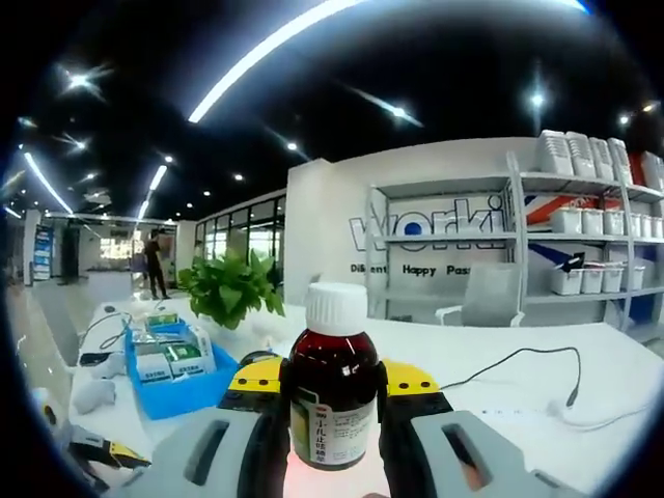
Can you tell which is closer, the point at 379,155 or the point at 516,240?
the point at 516,240

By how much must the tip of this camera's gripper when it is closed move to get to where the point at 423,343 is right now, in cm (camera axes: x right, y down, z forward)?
(26.2, 23.7, 52.6)

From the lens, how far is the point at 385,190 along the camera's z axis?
2.362m

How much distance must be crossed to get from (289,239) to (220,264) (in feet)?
9.499

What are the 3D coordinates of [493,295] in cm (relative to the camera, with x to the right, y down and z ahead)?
(113.7, 29.3, 134.4)

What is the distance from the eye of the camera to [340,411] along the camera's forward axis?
83mm

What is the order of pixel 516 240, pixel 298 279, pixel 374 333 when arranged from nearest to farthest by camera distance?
pixel 374 333 → pixel 516 240 → pixel 298 279

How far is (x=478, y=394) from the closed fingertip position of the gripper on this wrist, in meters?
0.406

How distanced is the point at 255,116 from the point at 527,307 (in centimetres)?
359.6

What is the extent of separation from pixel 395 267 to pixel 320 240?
1.150m

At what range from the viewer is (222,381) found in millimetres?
325

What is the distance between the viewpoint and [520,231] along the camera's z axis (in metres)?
1.393

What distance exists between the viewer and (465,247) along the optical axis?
218.1 cm

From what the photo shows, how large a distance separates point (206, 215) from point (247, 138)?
440.9 cm

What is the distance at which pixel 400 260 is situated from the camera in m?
2.608

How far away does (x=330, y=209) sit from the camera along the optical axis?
10.498 feet

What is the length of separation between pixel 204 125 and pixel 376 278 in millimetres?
3175

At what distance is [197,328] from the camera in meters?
0.391

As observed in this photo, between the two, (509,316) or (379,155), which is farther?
(379,155)

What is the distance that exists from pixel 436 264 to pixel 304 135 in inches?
95.53

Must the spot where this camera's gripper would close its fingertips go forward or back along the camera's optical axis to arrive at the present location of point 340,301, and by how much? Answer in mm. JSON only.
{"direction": "back", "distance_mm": 36}

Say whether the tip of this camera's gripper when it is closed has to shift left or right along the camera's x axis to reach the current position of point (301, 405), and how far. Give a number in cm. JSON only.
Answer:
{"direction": "left", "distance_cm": 3.1}

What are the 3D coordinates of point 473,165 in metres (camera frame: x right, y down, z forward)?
(1.553, -1.065, 2.088)

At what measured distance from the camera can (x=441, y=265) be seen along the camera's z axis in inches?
91.74

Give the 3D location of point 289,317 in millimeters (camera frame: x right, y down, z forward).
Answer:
(-247, 298, 1007)

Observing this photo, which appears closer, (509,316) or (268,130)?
(509,316)

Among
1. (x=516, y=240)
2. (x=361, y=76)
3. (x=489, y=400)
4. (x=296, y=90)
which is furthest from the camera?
(x=296, y=90)
